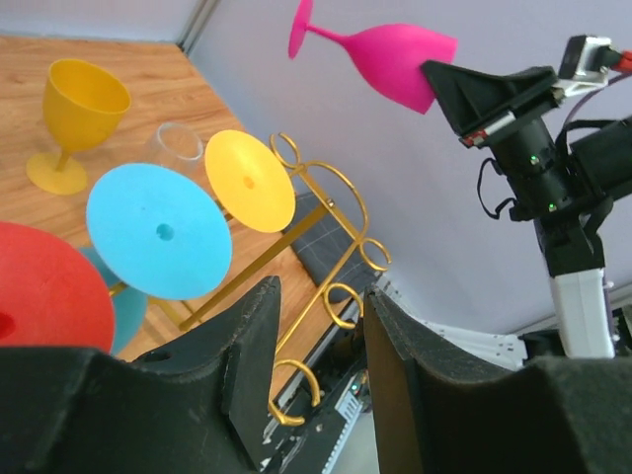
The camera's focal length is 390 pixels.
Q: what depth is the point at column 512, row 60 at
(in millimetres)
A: 665
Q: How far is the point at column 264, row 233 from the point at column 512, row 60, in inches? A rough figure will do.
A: 21
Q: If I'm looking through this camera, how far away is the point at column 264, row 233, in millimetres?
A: 750
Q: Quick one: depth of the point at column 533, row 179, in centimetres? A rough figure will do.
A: 40
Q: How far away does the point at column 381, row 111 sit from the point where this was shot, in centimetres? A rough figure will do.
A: 80
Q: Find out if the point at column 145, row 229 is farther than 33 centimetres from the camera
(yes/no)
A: no
